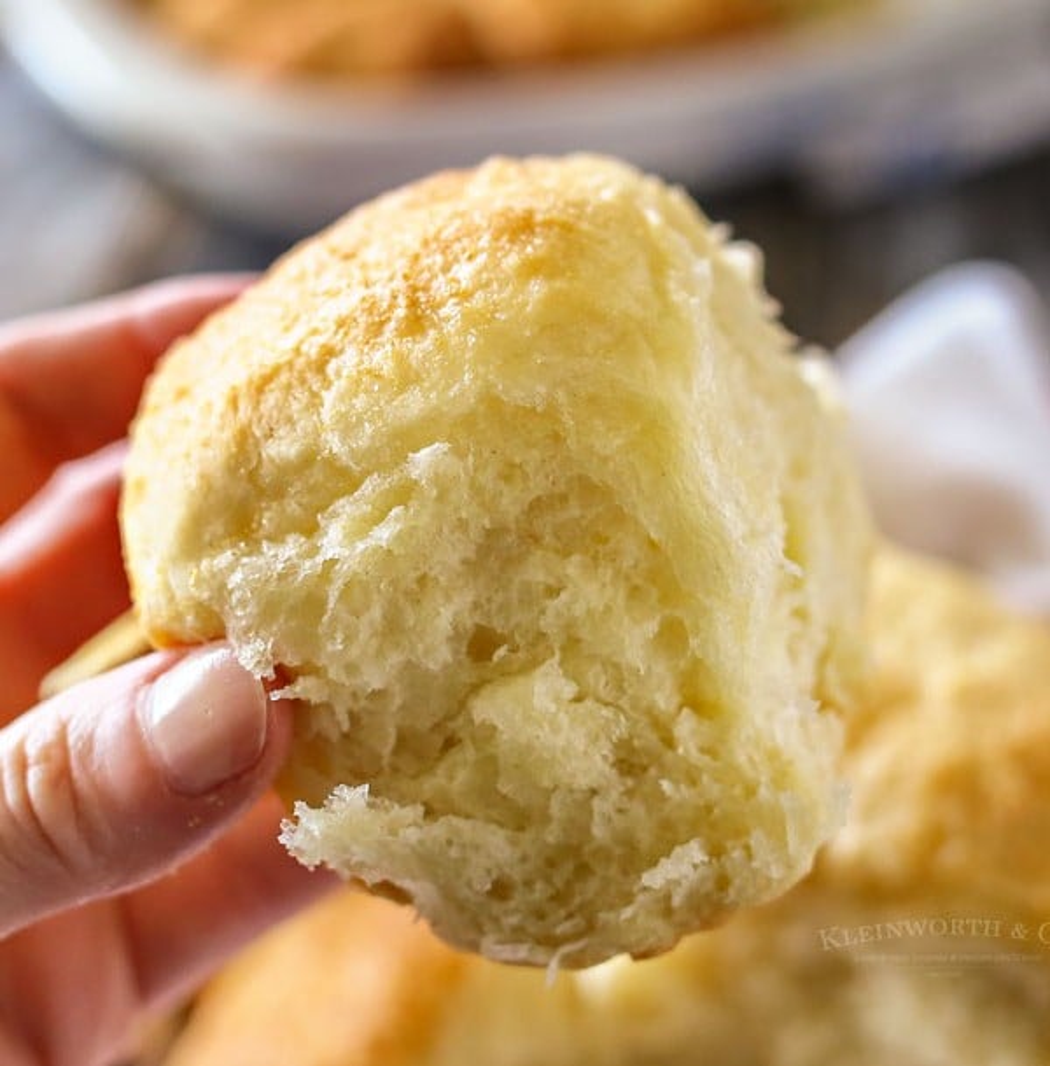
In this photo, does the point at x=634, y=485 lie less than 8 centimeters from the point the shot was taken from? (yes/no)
no
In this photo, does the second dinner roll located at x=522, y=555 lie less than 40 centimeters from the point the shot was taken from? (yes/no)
yes
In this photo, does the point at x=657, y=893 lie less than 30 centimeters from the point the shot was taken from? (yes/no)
yes
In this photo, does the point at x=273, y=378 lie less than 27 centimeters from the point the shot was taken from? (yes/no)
yes
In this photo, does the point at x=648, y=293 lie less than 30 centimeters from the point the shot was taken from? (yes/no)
yes
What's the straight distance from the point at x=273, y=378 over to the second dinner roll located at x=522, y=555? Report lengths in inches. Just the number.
1
